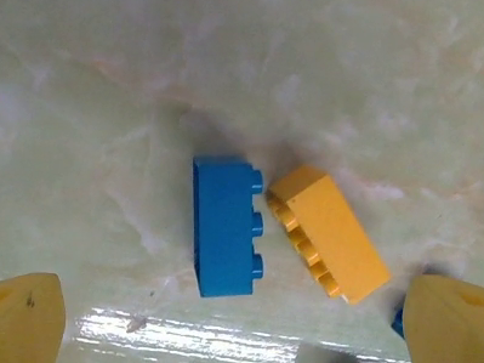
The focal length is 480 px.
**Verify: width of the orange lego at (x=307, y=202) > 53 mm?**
No

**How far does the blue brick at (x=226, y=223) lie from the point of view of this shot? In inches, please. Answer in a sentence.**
The camera sees the blue brick at (x=226, y=223) at a depth of 7 in.

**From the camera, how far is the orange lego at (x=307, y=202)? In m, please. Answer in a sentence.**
The camera is separated from the orange lego at (x=307, y=202) by 0.17 m.

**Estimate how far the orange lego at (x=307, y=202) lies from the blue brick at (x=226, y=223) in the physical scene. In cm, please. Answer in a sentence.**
The 3D distance between the blue brick at (x=226, y=223) and the orange lego at (x=307, y=202) comes to 3 cm.

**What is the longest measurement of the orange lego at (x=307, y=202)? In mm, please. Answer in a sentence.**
The object referred to as the orange lego at (x=307, y=202) is roughly 54 mm long.

